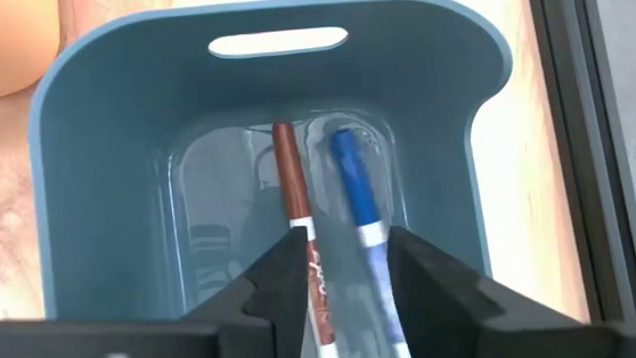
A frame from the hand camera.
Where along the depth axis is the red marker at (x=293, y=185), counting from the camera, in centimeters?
Around 16.5 cm.

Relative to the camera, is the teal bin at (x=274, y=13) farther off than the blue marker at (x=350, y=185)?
No.

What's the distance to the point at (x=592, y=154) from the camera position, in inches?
7.2 in, roughly.

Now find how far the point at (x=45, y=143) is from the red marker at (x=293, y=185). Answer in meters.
It comes to 0.095 m.

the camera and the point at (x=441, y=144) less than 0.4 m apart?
Yes.

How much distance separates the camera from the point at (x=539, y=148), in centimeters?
I'd estimate 19.7 cm.

